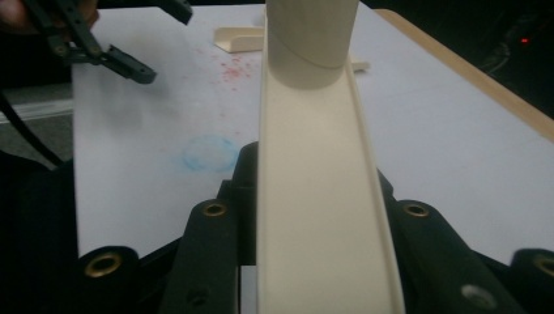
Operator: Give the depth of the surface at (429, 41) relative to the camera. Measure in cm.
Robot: 51.8
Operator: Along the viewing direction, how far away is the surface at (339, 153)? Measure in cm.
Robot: 8.3
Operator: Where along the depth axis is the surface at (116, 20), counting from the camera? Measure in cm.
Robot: 37.8
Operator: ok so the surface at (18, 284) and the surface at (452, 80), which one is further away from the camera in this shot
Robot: surface at (452, 80)
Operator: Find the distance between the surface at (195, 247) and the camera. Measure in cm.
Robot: 6.2
